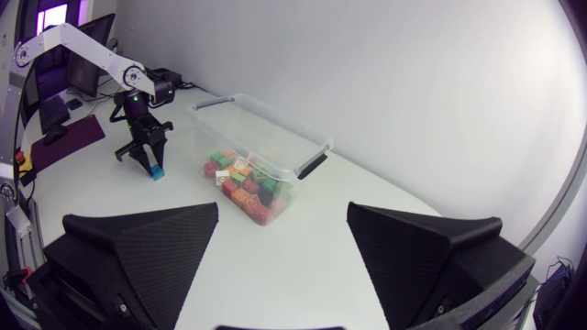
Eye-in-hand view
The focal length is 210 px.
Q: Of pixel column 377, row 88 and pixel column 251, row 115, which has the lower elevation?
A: pixel column 251, row 115
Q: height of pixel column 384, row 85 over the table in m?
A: 0.288 m
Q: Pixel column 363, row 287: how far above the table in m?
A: 0.000 m
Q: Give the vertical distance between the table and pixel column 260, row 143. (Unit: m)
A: 0.074 m
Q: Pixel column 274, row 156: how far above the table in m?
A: 0.061 m
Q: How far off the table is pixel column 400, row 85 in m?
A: 0.310 m
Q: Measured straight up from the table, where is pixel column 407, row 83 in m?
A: 0.326 m
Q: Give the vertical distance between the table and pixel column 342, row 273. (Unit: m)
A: 0.000 m
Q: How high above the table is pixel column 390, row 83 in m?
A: 0.304 m
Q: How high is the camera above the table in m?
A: 0.361 m
